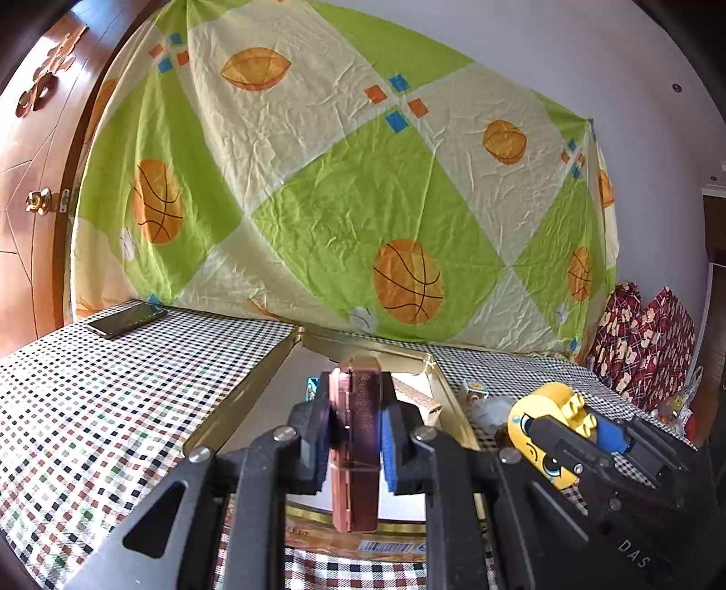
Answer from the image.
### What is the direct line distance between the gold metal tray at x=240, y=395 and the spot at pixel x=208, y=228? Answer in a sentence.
From the gold metal tray at x=240, y=395 to the spot at pixel x=208, y=228 it is 364 millimetres.

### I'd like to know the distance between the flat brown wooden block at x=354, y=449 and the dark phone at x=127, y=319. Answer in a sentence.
The estimated distance from the dark phone at x=127, y=319 to the flat brown wooden block at x=354, y=449 is 459 millimetres.

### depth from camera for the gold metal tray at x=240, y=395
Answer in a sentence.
The gold metal tray at x=240, y=395 is at a depth of 211 millimetres.

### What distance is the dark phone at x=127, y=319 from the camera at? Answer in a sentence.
The camera depth at the dark phone at x=127, y=319 is 349 millimetres.

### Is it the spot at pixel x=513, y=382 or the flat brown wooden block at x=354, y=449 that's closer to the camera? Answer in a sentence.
Of the spot at pixel x=513, y=382 and the flat brown wooden block at x=354, y=449, the camera is closer to the flat brown wooden block at x=354, y=449.

